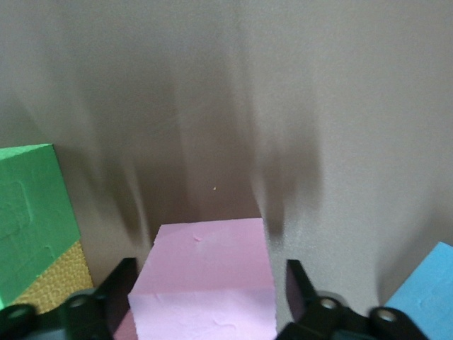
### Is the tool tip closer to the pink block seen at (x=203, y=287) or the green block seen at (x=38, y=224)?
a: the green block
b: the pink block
b

